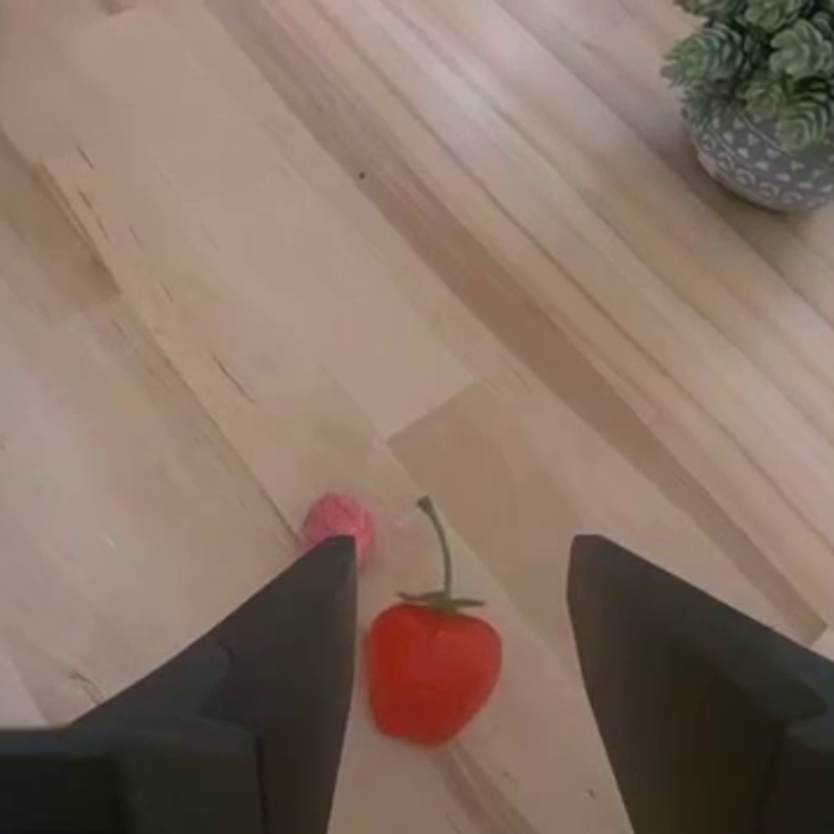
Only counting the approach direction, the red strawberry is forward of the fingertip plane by 8.5 cm.
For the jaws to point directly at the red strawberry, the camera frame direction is down.
